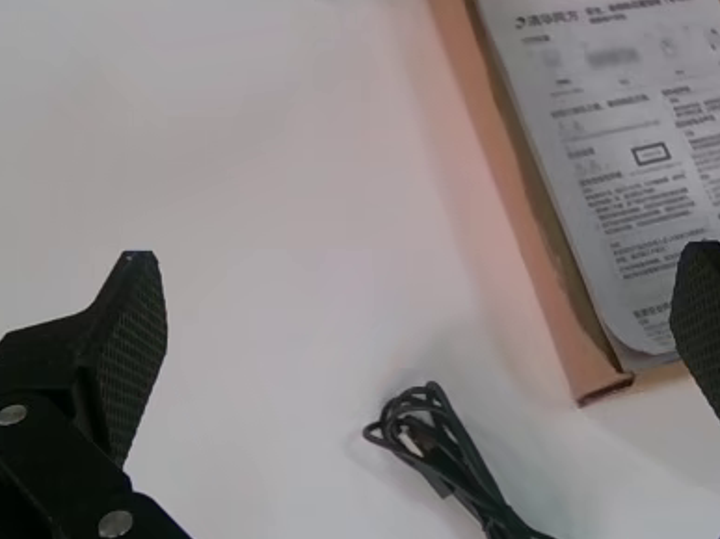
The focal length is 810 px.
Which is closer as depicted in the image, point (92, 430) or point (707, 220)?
point (92, 430)

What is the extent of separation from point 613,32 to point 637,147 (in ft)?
0.254

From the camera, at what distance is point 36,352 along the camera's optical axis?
0.114 meters

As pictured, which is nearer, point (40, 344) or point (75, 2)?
point (40, 344)

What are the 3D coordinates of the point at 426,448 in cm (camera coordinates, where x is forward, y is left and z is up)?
(35.9, -2.9, -7.8)

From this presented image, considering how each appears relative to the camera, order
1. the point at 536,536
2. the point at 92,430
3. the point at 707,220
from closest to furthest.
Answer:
1. the point at 92,430
2. the point at 536,536
3. the point at 707,220

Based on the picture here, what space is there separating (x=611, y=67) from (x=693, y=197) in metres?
0.090

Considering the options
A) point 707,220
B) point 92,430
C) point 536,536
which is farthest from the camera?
point 707,220

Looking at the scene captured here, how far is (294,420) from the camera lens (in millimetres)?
367

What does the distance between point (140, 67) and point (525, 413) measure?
260mm

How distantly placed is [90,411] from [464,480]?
26.2 centimetres

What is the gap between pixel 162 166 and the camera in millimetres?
399

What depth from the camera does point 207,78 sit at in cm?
42.1

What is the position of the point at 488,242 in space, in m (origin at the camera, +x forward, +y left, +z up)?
(0.415, -0.066, 0.014)

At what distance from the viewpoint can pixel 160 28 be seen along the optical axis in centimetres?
42.8

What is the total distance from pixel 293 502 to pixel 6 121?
228 mm

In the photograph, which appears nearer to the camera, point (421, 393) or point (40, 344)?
point (40, 344)

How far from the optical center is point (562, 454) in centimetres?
38.1

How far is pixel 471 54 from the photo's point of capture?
0.422 m

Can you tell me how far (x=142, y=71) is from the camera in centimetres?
41.6

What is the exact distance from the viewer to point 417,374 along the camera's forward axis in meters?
0.384

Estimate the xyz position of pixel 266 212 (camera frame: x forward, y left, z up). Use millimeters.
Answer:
(400, 46, 28)

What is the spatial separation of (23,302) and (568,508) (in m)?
0.262
